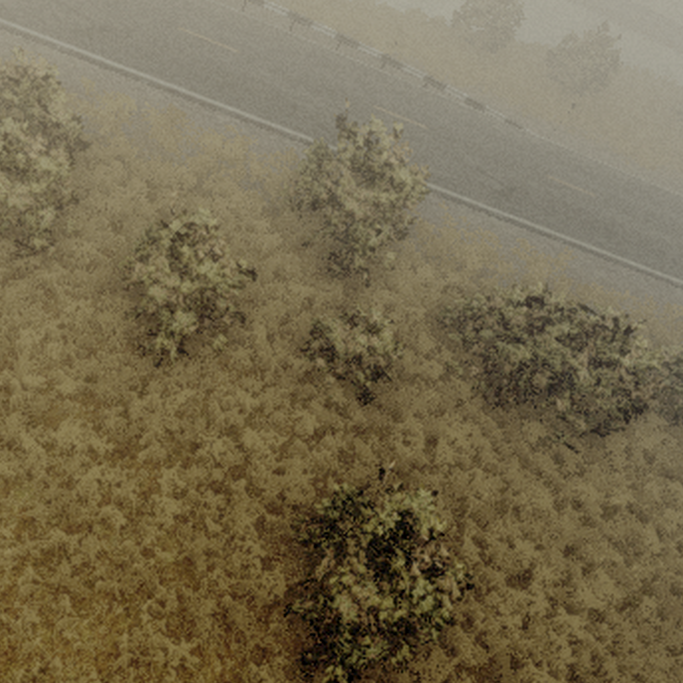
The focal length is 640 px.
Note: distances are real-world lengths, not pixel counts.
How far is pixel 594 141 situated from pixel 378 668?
88.2 feet

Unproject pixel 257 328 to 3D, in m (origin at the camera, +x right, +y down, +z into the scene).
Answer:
(-1.90, -0.33, 13.75)

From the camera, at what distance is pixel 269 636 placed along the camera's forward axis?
32.7 feet

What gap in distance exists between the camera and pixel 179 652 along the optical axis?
30.4 feet

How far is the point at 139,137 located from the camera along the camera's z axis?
16.6 m

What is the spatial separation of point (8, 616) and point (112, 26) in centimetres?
1744

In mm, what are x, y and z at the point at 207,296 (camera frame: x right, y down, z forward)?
(-2573, -880, 11749)

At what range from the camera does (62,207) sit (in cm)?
1342

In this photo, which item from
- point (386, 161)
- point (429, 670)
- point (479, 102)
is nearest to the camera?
point (429, 670)

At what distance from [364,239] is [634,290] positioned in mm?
12178

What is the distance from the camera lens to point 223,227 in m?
15.6

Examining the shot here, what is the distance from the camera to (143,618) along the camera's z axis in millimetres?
9490

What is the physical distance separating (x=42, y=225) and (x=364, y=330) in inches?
268

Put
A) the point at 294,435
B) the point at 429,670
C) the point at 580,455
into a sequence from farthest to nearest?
the point at 580,455 > the point at 294,435 > the point at 429,670

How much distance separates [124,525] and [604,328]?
10.8 meters

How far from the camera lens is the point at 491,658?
39.6 feet

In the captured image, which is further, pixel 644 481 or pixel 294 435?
pixel 644 481

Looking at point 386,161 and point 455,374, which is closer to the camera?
point 386,161

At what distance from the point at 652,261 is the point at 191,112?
17.3m

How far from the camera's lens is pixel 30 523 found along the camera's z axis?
32.4ft

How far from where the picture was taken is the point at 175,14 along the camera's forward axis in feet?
69.5

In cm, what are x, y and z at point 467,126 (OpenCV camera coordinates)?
(487, -862, 2509)

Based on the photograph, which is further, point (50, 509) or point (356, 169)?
point (356, 169)
